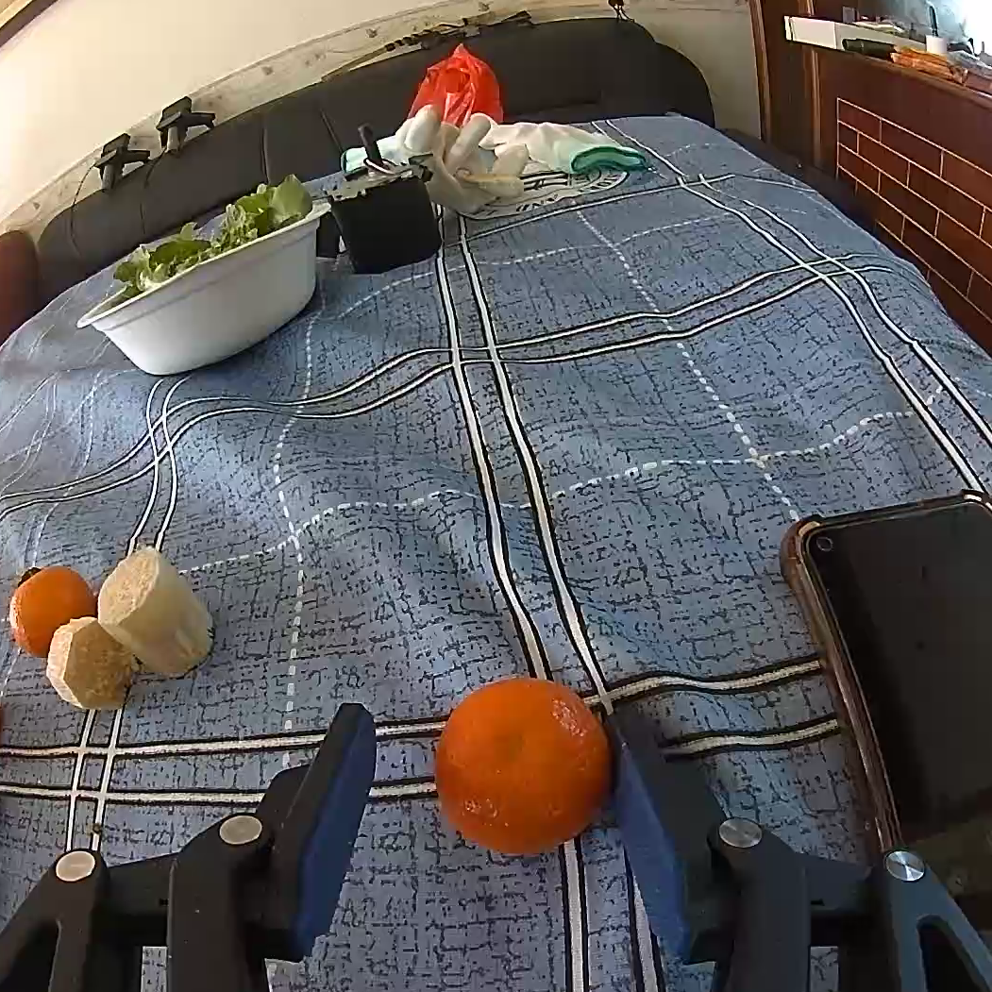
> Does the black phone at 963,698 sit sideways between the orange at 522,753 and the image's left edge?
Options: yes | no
no
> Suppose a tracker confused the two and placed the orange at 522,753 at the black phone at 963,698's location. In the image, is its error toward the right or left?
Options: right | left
right
